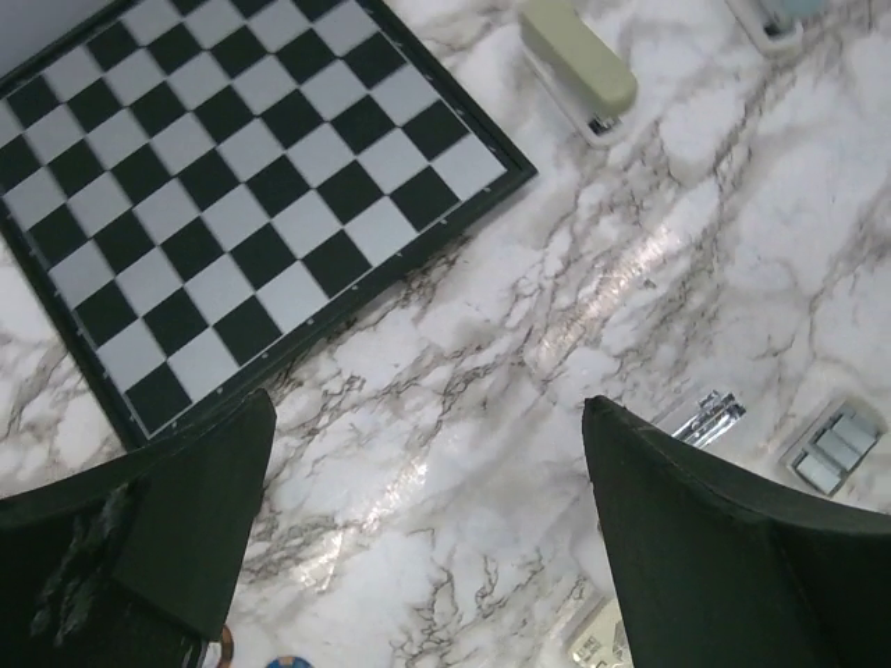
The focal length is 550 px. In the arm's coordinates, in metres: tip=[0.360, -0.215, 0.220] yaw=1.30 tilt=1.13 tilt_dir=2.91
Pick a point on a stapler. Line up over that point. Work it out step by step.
Stapler: pixel (589, 82)
Where the gripper would land: (464, 450)
Gap right in the picture ≈ 0.082 m
Gap up in the picture ≈ 0.217 m
Picture right, in the arm's axes = (cos(yaw), sin(yaw)) = (cos(1.30), sin(1.30)) = (0.267, 0.964)
Picture up, in the arm's axes = (-sin(yaw), cos(yaw)) = (-0.964, 0.267)
Move = gap right × picture right + gap up × picture up = 0.082 × (0.267, 0.964) + 0.217 × (-0.964, 0.267) = (-0.187, 0.137) m
Goal = tip + move = (0.360, -0.215) + (-0.187, 0.137) = (0.173, -0.078) m
Length of the move = √((-0.187)² + 0.137²) = 0.232 m
Lined up before the move (within 0.02 m)? 0.232 ≥ 0.02, so no
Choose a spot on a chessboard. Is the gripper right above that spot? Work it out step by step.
Chessboard: pixel (227, 170)
Where the gripper would land: (464, 450)
Gap right in the picture ≈ -0.160 m
Gap up in the picture ≈ 0.187 m
Picture right, in the arm's axes = (cos(yaw), sin(yaw)) = (cos(1.30), sin(1.30)) = (0.267, 0.964)
Picture up, in the arm's axes = (-sin(yaw), cos(yaw)) = (-0.964, 0.267)
Move = gap right × picture right + gap up × picture up = -0.160 × (0.267, 0.964) + 0.187 × (-0.964, 0.267) = (-0.223, -0.104) m
Goal = tip + move = (0.360, -0.215) + (-0.223, -0.104) = (0.137, -0.319) m
Length of the move = √((-0.223)² + (-0.104)²) = 0.246 m
Lined up (within 0.02 m)? 0.246 ≥ 0.02, so no
